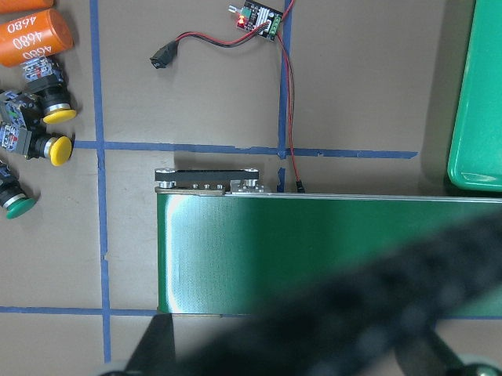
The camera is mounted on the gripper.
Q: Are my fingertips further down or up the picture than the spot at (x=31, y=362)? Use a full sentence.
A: In the picture, the fingertips appear further up.
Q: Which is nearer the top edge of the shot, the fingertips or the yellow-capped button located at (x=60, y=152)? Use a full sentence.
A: The yellow-capped button located at (x=60, y=152) is closer to the top edge than the fingertips.
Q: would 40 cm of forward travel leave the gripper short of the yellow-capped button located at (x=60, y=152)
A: no
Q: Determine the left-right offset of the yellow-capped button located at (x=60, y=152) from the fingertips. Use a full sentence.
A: For the fingers to line up with the yellow-capped button located at (x=60, y=152), the hand should shift 25.6 cm to the left.
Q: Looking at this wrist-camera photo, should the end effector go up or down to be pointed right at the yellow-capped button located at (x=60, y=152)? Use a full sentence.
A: Going by the hand-eye camera, the hand must shift toward the yellow-capped button located at (x=60, y=152) up.
